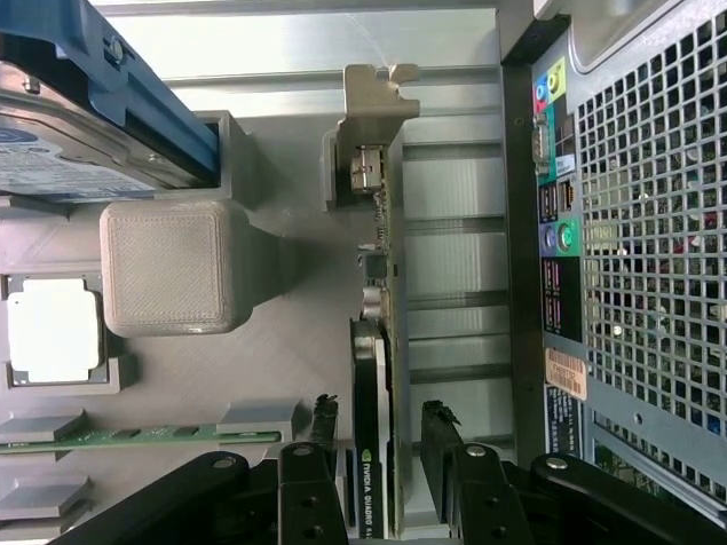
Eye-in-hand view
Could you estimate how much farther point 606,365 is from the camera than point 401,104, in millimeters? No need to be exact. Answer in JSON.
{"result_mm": 59}
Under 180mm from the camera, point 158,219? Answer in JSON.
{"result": true}
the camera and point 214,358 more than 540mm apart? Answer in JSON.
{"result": false}
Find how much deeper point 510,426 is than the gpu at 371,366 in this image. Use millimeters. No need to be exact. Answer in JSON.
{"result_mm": 85}
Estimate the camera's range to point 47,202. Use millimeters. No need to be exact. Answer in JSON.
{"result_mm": 212}
